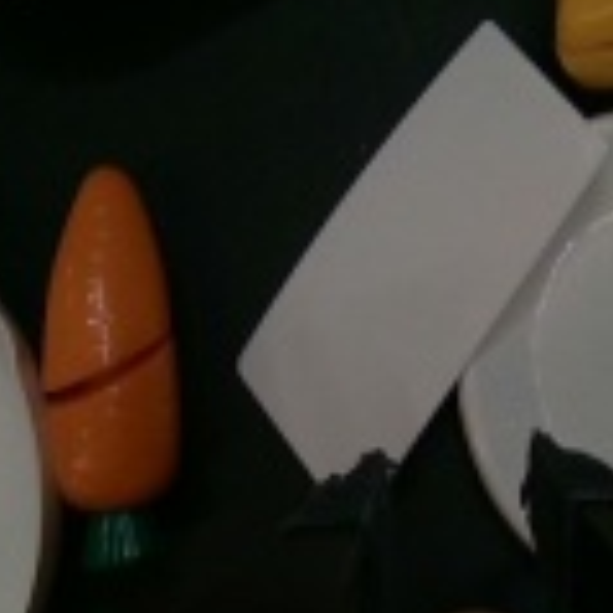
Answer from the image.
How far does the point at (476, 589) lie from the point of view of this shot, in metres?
0.226 metres.
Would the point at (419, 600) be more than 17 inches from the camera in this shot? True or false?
False.
